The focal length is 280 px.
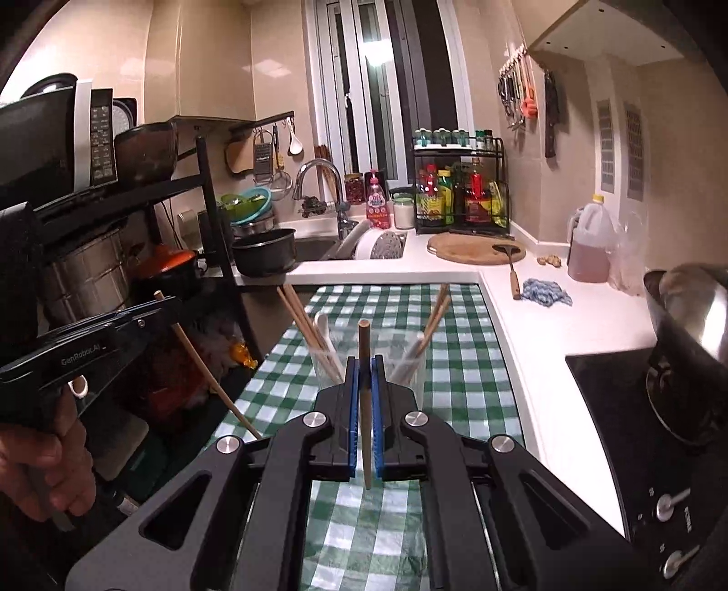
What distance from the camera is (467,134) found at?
3.100 ft

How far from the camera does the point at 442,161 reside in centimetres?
109.0

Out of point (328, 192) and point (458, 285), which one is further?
point (328, 192)

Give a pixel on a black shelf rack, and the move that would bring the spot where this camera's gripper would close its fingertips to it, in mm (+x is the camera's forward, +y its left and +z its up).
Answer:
(214,218), offset (663, 489, 293)

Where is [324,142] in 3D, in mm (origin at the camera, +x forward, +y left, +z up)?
(1272, 204, 797)

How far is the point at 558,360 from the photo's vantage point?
14.98 inches

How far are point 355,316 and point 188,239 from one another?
0.911 m

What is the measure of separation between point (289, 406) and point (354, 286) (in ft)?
1.547

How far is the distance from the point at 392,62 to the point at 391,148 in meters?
0.484

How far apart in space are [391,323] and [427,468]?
58.8 centimetres

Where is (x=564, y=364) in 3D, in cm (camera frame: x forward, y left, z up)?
(36.8, -33.3, -11.2)

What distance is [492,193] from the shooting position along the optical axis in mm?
1008

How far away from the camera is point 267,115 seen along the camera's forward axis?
115.3 cm

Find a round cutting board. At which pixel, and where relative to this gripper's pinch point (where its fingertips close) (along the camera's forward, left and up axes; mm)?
(476, 248), offset (731, -368, 199)

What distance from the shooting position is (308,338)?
34.4cm

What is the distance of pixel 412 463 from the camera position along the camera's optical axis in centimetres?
6.5

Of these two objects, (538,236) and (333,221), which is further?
(333,221)

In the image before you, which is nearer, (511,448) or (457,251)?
(511,448)

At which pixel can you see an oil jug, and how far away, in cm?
(589, 250), 56.8 cm

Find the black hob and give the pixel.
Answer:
(605, 387)

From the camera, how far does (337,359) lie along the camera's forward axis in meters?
0.332

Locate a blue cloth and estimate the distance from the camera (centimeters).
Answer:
(546, 291), 54.1 centimeters
